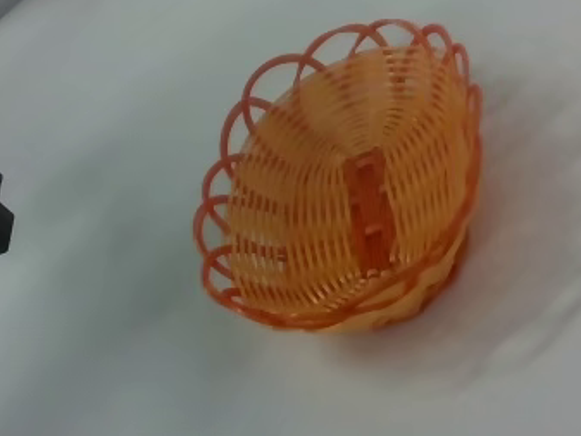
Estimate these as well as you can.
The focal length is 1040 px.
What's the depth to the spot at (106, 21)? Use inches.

approximately 29.1 in

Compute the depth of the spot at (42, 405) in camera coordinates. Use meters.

approximately 0.482 m

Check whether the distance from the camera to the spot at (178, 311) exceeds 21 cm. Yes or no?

yes

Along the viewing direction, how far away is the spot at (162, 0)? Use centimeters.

approximately 71.2 cm

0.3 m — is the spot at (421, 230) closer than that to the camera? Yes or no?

no

